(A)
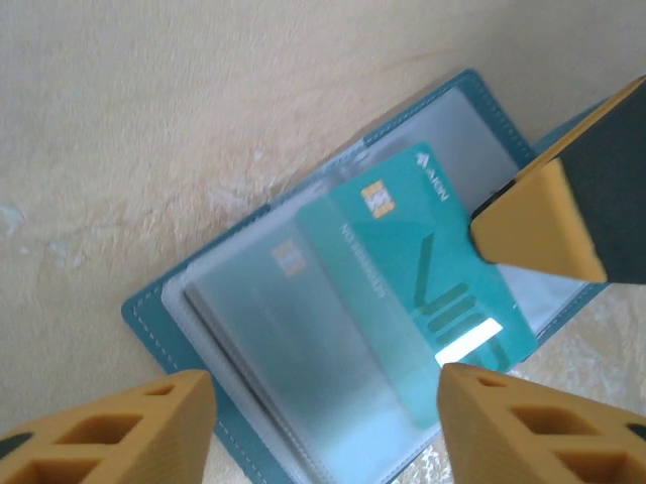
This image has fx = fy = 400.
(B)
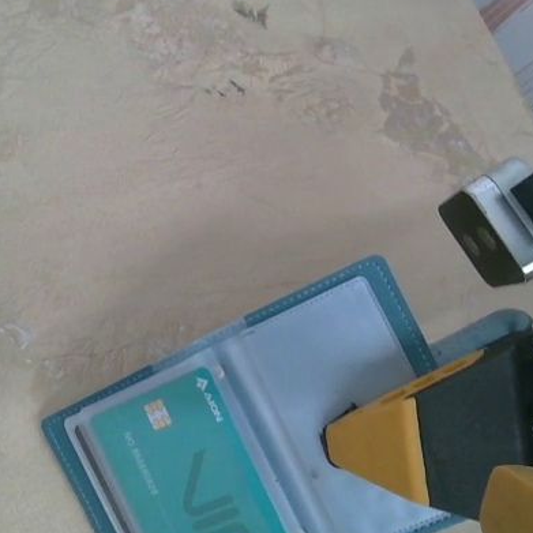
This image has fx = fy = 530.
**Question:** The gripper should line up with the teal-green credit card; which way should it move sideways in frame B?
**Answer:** left

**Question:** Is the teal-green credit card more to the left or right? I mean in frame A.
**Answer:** right

